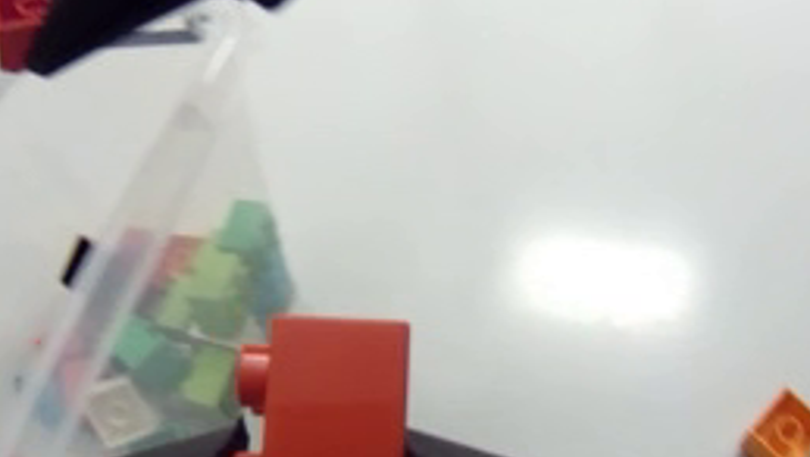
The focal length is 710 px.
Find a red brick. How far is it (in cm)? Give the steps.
Location: (333, 430)
Edges: (261, 428), (404, 437)
Size in the image = √((404 − 261)² + (437 − 428)²) = 143 px
True size ≈ 2.1 cm
Distance from the camera = focal length × true size ÷ size in the image = 710 × 2.1 ÷ 143 = 10.4 cm
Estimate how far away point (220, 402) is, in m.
0.346
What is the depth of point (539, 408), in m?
0.331
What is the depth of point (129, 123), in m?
0.368
